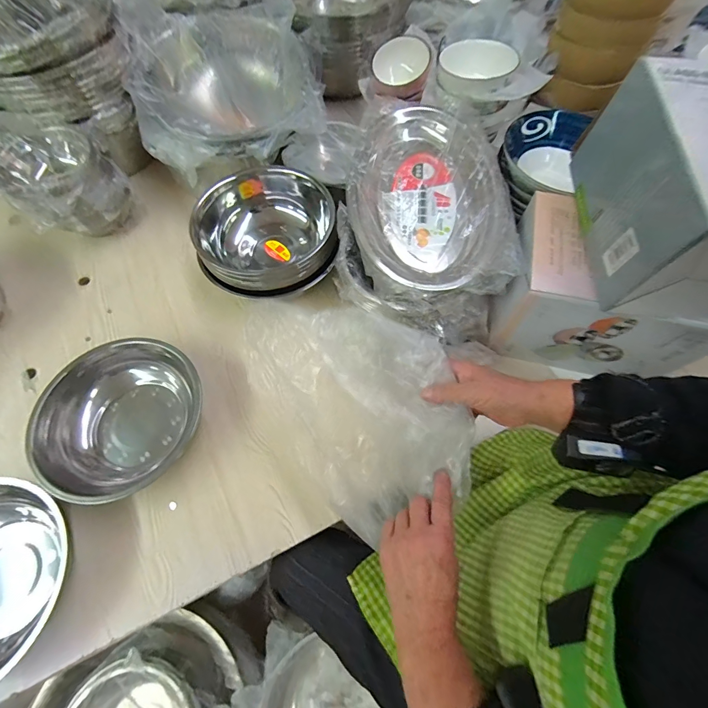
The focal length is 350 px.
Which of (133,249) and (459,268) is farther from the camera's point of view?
(133,249)

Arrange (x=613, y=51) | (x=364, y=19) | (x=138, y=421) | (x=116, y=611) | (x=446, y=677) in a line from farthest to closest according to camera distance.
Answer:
1. (x=364, y=19)
2. (x=613, y=51)
3. (x=138, y=421)
4. (x=116, y=611)
5. (x=446, y=677)

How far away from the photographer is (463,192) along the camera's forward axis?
523 mm

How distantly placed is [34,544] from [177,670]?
340 mm

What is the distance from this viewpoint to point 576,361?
1.755 ft

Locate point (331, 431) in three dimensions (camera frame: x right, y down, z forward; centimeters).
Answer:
(-2.7, 9.1, 41.6)

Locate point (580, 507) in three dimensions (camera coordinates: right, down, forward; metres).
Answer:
(0.231, 0.157, 0.362)

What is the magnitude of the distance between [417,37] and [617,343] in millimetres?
663

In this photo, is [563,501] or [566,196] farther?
[566,196]

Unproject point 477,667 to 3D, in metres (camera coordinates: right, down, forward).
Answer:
(0.119, 0.301, 0.340)

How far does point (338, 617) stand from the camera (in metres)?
0.415

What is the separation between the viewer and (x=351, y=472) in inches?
16.33

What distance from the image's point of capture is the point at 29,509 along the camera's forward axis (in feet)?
1.540

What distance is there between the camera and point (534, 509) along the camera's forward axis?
0.405 metres

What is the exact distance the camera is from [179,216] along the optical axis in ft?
2.359

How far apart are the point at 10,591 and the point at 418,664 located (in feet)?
1.768

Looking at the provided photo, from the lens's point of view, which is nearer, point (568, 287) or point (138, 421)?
point (568, 287)

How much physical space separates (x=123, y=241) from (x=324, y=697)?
94.0cm

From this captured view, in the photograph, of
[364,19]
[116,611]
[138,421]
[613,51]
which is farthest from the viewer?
[364,19]

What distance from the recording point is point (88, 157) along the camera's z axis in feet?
1.978

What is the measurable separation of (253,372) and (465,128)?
1.554 feet

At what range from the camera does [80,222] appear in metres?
0.650

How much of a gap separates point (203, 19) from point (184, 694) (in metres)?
1.234
